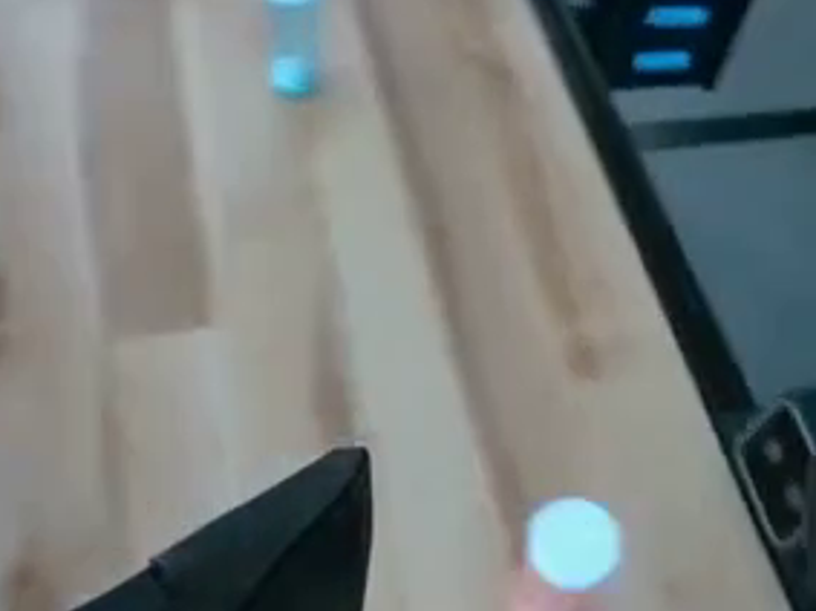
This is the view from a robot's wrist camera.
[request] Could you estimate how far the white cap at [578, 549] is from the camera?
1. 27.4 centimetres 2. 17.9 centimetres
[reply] 1. 27.4 centimetres
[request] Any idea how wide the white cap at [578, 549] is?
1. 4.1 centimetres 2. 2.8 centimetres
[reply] 2. 2.8 centimetres
